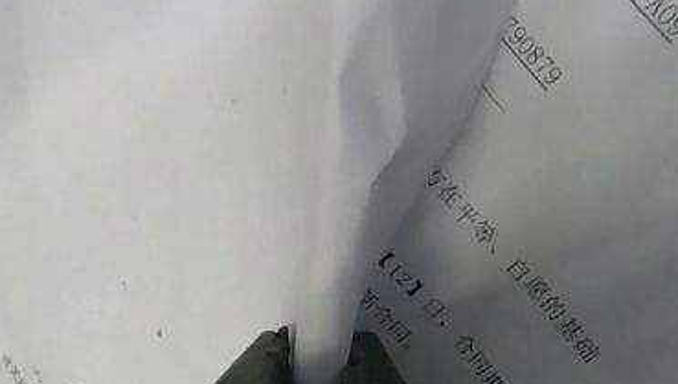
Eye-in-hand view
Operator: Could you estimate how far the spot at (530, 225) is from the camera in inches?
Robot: 5.1
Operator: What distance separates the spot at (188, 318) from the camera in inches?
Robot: 6.9
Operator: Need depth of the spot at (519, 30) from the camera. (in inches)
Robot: 5.0
